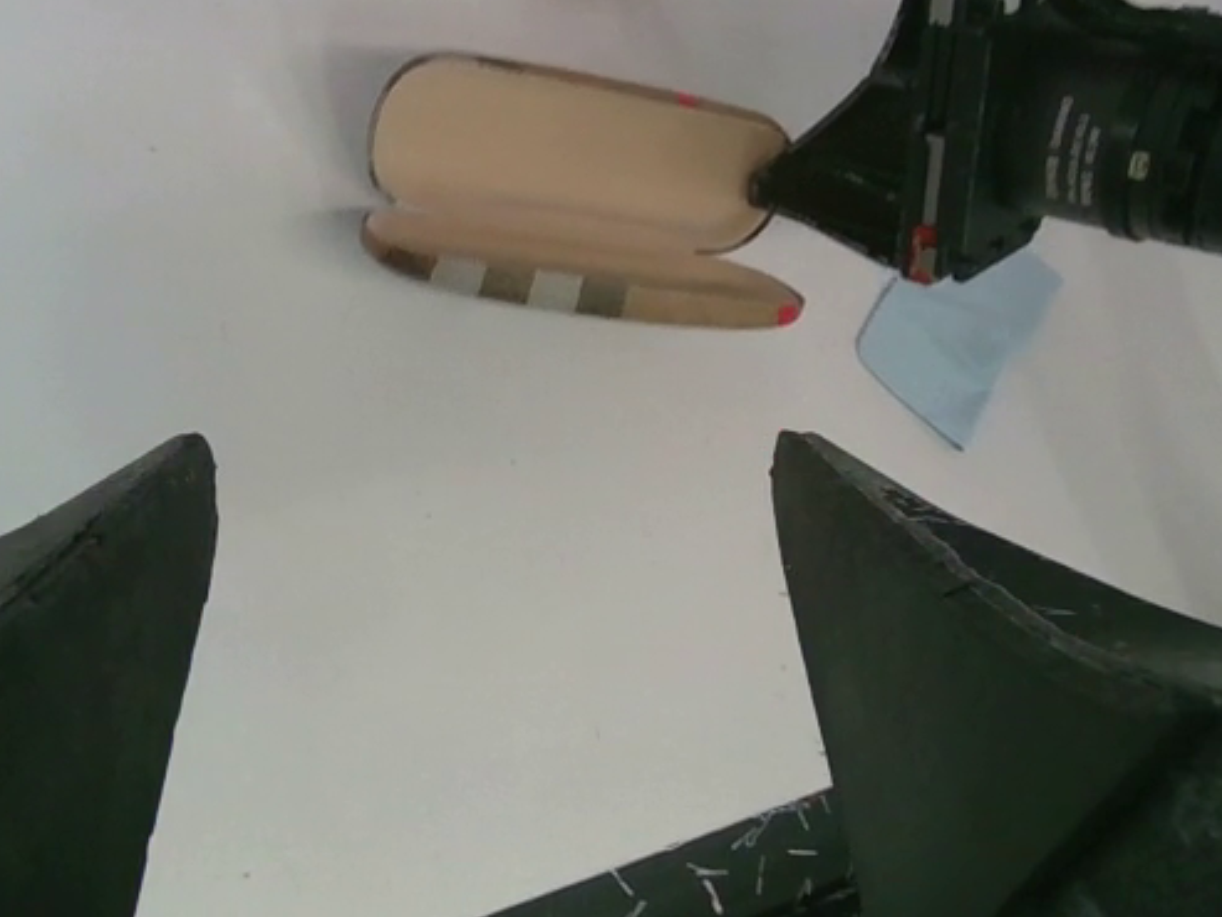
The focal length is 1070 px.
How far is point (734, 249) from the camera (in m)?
0.45
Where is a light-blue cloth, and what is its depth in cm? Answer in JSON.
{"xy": [943, 338], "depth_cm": 48.4}
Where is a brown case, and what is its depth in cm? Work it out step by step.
Pixel: (563, 177)
Edge pixels: (571, 310), (608, 80)
Size in pixels = √((608 − 571)² + (310 − 80)²) = 233 px
Physical size ≈ 8.4 cm
Depth = focal length × physical size ÷ size in pixels = 1070 × 8.4 ÷ 233 = 38.6 cm
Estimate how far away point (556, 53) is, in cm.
44.9
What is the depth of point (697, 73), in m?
0.48
